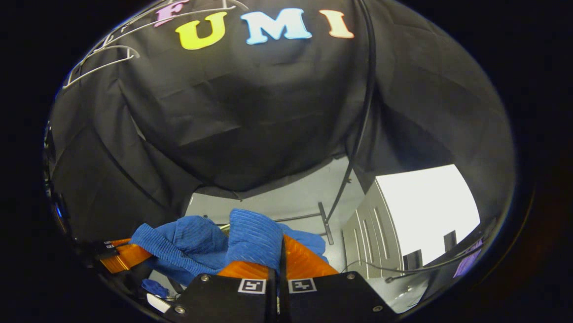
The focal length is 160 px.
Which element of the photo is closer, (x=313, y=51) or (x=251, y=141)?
(x=313, y=51)

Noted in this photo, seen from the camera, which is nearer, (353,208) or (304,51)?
(304,51)

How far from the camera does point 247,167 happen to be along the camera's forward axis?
1.006 metres

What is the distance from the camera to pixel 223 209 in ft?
3.287

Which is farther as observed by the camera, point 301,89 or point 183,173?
point 183,173

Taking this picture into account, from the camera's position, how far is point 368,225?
450mm

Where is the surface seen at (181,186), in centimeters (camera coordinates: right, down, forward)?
(-79.3, 21.5, 99.9)

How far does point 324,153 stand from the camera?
108.5 cm

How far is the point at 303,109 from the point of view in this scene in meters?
0.814

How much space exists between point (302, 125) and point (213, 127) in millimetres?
499

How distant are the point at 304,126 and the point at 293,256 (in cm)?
85.5

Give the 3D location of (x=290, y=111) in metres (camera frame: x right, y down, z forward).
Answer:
(0.025, -0.300, 0.810)

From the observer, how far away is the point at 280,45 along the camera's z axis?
0.569 metres

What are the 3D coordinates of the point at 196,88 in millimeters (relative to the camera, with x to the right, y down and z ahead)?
(-440, -422, 620)

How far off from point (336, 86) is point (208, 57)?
0.683 metres

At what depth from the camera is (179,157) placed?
85.4cm

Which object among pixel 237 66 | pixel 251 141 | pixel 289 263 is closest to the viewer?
pixel 289 263

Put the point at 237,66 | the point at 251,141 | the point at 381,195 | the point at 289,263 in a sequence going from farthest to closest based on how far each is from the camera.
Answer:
the point at 251,141, the point at 237,66, the point at 381,195, the point at 289,263

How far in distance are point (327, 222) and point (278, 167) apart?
51.2 cm

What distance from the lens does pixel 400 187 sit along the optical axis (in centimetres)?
39.9

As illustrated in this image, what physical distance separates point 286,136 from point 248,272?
0.870 m

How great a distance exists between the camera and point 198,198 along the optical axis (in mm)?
1085

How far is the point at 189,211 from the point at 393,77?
5.516 ft
